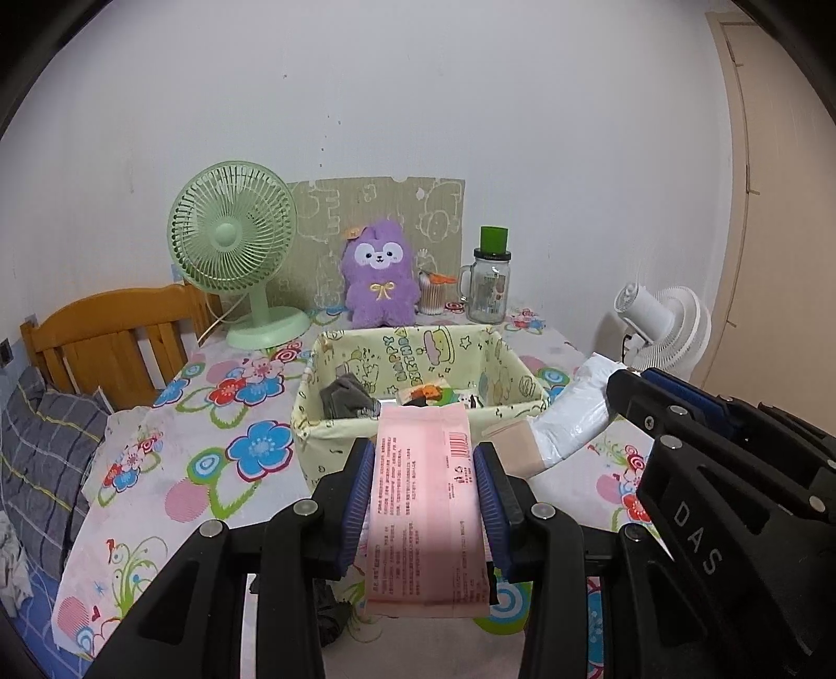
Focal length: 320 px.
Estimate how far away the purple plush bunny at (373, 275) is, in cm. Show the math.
Physical size ~ 12.7 cm
Edges: (345, 279), (412, 270)
Size in pixels = sqrt((412 - 345)**2 + (279 - 270)**2) = 68 px
Distance = focal length * physical size / size in pixels = 320 * 12.7 / 68 = 59.8 cm
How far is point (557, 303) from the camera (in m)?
0.78
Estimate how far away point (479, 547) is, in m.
0.09
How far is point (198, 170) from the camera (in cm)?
47.3
